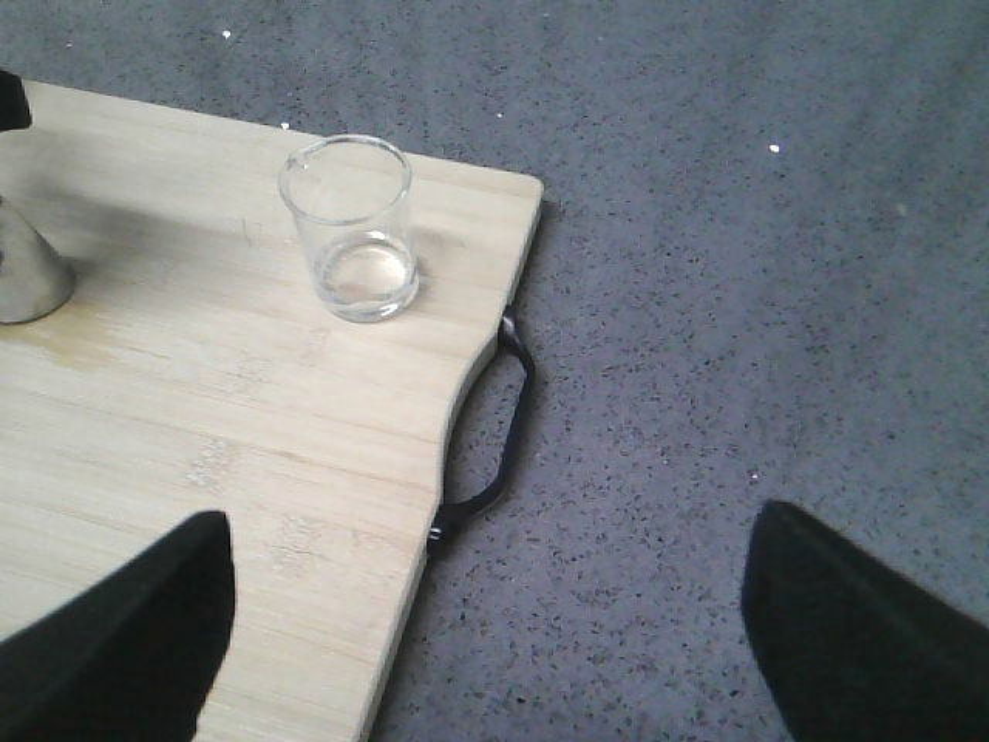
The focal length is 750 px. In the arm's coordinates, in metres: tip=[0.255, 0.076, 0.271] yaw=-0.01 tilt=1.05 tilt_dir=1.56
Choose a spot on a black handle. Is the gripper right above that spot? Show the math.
Black handle: at (512, 432)
Spot straight below the gripper: below the image
Offset right in the image ≈ 0.004 m
Offset up in the image ≈ 0.112 m
Image right, in the arm's axes = (cos(yaw), sin(yaw)) = (cos(-0.01), sin(-0.01)) = (1.000, -0.010)
Image up, in the arm's axes = (-sin(yaw), cos(yaw)) = (0.010, 1.000)
Move = offset right · image right + offset up · image up = 0.004 · (1.000, -0.010) + 0.112 · (0.010, 1.000) = (0.005, 0.112) m
Goal = tip + move = (0.255, 0.076) + (0.005, 0.112) = (0.260, 0.188) m
Length of the move = √(0.005² + 0.112²) = 0.112 m
Lined up (within 0.02 m)? 0.112 ≥ 0.02, so no
